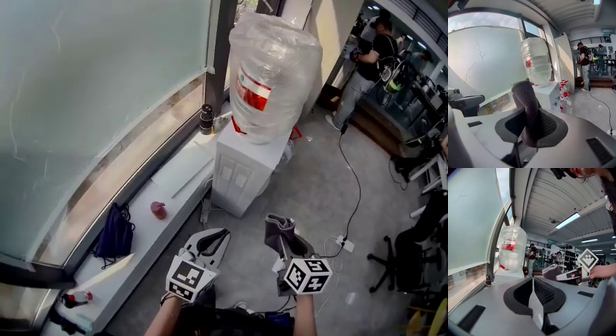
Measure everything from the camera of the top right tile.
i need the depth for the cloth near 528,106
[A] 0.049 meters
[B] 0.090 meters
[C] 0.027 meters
B

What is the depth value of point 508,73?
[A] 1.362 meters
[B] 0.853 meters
B

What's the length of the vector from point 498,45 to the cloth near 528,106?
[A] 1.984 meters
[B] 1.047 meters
B

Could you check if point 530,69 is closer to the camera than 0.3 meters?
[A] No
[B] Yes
A

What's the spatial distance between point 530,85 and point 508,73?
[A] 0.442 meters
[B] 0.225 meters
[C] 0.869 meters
C

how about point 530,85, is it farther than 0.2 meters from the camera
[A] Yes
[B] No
B

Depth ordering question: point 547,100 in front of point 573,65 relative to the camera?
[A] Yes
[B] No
A

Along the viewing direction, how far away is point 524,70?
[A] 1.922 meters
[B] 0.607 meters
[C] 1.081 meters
C

